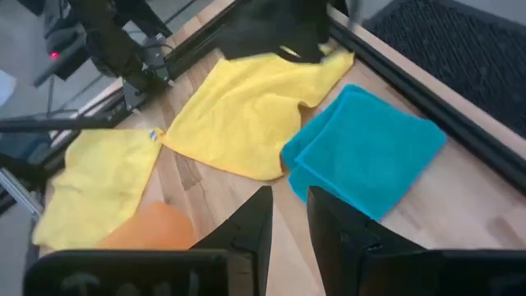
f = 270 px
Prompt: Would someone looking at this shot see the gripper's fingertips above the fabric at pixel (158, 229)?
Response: Yes.

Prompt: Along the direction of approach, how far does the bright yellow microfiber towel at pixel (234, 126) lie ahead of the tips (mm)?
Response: Looking down the gripper's axis, the fingertips are behind the bright yellow microfiber towel at pixel (234, 126) by 351 millimeters.

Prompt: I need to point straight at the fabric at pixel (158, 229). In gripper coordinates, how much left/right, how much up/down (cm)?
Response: The alignment correction needed for the fabric at pixel (158, 229) in the gripper's own frame is 17.0 centimeters left and 19.7 centimeters down.

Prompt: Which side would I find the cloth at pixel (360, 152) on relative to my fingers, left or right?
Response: To reach the cloth at pixel (360, 152), the hand has to go right.

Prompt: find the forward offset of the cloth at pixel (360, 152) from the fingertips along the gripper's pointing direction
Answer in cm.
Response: The approach-axis offset between the TCP and the cloth at pixel (360, 152) is 21.6 centimeters.

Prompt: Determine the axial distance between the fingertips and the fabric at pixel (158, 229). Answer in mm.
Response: The gripper's remaining advance to be level with the fabric at pixel (158, 229) is 233 millimeters.

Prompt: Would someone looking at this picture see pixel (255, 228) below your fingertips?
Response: Yes.

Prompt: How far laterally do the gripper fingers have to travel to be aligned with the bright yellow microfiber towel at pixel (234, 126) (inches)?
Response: For the fingers to line up with the bright yellow microfiber towel at pixel (234, 126), the hand should shift 2.5 inches left.

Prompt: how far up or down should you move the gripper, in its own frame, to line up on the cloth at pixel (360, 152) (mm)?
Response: The up/down move of the end effector in its own frame that lines it up with the cloth at pixel (360, 152) is 66 millimeters down.

